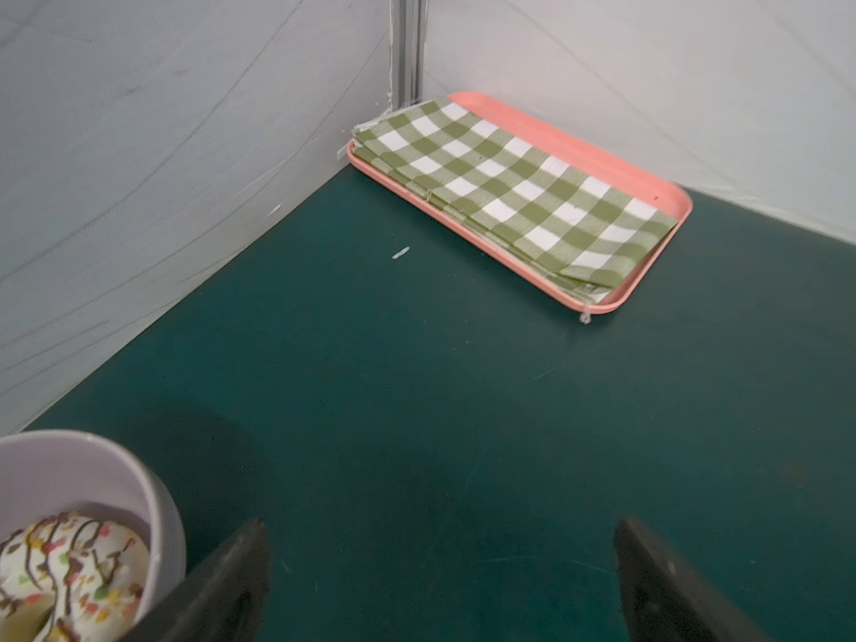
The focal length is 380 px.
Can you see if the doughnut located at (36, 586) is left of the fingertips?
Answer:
yes
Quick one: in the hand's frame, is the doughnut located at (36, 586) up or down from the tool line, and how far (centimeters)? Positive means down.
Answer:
5
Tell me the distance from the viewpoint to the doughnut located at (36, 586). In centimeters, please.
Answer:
14
